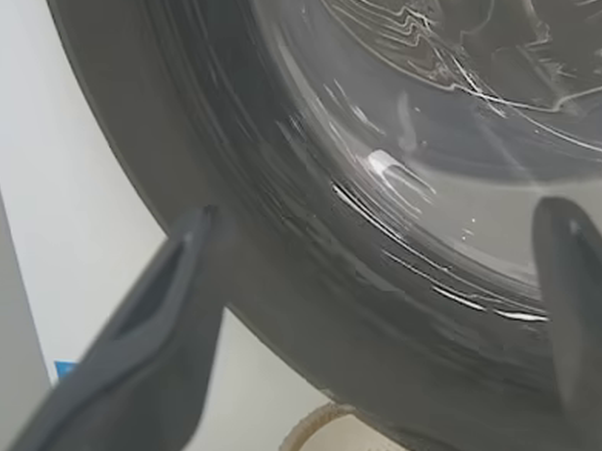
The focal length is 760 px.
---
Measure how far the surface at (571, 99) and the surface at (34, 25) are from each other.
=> 28.6cm
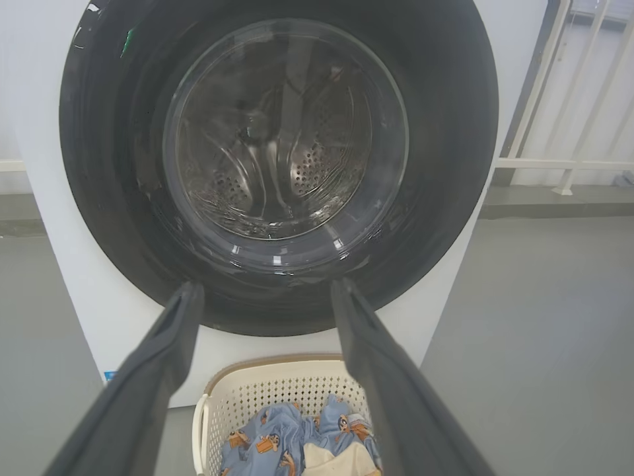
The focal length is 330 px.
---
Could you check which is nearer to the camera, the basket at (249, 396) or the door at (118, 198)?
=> the door
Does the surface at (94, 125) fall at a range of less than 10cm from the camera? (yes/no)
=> no
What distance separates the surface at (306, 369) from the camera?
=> 55.4cm
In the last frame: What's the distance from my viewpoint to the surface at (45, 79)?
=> 27.6cm
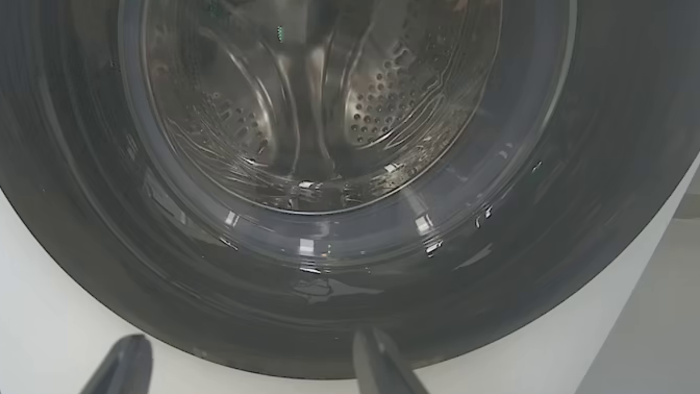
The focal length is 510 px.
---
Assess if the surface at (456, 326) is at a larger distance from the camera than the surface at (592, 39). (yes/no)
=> yes
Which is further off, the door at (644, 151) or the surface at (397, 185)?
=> the surface at (397, 185)
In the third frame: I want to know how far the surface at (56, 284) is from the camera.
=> 37.4cm
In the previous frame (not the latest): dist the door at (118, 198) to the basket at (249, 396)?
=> 38.1cm
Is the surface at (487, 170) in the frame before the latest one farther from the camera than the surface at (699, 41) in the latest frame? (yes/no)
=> yes
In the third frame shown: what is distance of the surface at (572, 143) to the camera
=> 37.6cm
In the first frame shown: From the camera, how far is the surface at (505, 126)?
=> 42.2cm
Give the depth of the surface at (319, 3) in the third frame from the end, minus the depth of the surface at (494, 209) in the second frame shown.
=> -109.6cm
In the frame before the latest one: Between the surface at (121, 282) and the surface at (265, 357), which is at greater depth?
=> the surface at (265, 357)
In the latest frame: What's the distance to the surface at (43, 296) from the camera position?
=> 37.8cm
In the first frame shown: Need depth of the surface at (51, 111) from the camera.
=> 41.4cm
